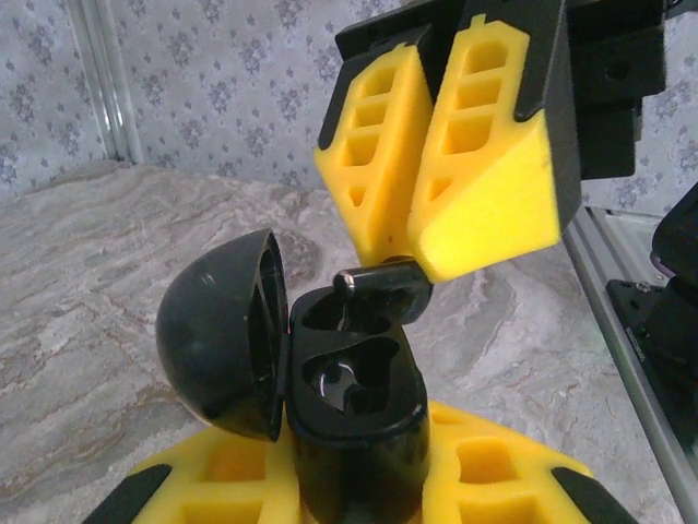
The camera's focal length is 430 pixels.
viewer distance to the worktop at pixel (96, 273): 43.2 cm
farther-by pixel (73, 371) vs the lid at pixel (212, 338): 27.0 cm
the charging case at pixel (355, 381) distance to camera: 7.3 cm
